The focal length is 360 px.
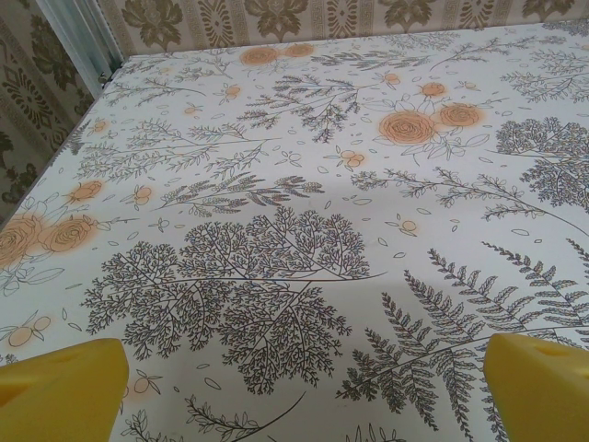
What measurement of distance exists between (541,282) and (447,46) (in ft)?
0.828

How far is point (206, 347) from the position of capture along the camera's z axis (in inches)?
6.75

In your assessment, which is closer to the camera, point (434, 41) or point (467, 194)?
point (467, 194)

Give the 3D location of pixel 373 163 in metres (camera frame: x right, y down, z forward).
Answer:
(0.051, -0.039, 0.242)

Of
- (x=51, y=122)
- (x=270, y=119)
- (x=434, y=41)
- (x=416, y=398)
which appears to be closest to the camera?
(x=416, y=398)

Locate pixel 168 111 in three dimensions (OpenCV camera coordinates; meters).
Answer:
(-0.112, -0.095, 0.311)

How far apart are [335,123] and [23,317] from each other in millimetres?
233

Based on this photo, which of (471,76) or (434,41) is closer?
(471,76)

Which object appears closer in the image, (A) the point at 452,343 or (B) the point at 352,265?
(A) the point at 452,343

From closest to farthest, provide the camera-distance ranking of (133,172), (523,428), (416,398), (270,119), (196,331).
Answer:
(523,428)
(416,398)
(196,331)
(133,172)
(270,119)

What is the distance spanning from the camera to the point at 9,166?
0.325 m

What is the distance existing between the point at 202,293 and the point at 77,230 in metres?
0.105

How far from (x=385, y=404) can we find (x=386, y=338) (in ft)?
0.093

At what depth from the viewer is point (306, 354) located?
164mm

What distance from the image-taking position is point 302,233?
0.210 m

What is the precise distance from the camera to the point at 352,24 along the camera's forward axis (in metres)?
0.398

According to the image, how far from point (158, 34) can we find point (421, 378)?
1.473 feet

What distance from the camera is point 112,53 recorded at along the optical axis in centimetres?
42.6

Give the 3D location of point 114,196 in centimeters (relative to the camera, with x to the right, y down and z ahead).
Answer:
(-12.7, -1.7, 24.8)

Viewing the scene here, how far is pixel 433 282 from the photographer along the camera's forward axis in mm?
181

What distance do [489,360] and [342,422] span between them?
0.258ft

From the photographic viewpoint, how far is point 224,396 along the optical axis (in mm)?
156

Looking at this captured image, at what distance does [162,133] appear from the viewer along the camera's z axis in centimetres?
29.0
